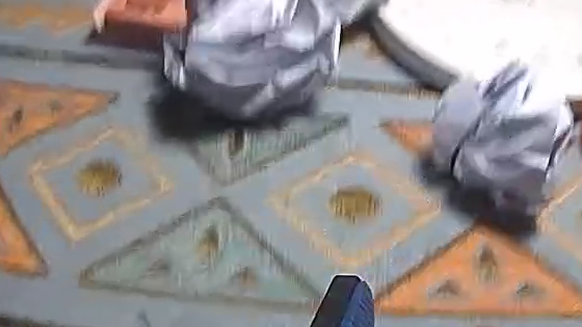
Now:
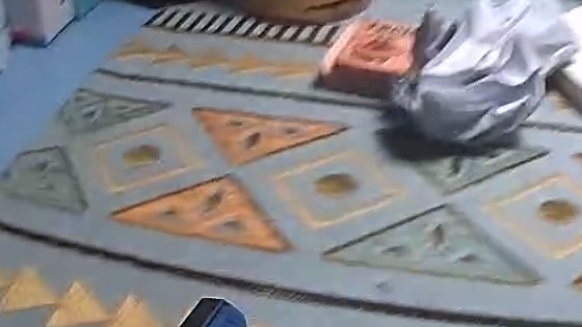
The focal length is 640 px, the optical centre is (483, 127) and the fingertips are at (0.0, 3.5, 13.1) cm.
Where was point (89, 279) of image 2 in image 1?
out of view
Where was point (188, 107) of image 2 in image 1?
out of view
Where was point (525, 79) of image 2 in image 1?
[315, 39]
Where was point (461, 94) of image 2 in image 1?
[236, 63]
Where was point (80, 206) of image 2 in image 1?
out of view
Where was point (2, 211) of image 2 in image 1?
out of view
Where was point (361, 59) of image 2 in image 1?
[135, 9]
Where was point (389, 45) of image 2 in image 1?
out of view
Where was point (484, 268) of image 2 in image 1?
[260, 287]
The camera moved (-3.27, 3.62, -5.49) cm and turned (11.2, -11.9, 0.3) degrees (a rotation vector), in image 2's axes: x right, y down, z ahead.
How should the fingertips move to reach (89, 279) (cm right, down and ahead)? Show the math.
Match in image 1: out of view, so can't triangulate
Depth ≈ 21.3 cm
Right of the camera ≈ -15.6 cm
Down from the camera ≈ 6.0 cm
Offset = (right, down, depth) - fingertips = (-15.6, 6.0, 21.3) - (0.0, 3.5, 13.1) = (-15.6, 2.5, 8.2) cm
Between the fingers? no
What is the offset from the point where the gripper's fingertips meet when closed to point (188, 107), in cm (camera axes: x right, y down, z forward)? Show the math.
Match in image 1: out of view, so can't triangulate
Depth ≈ 31.4 cm
Right of the camera ≈ -15.7 cm
Down from the camera ≈ -1.1 cm
Offset = (right, down, depth) - fingertips = (-15.7, -1.1, 31.4) - (0.0, 3.5, 13.1) = (-15.7, -4.6, 18.3) cm
Between the fingers? no
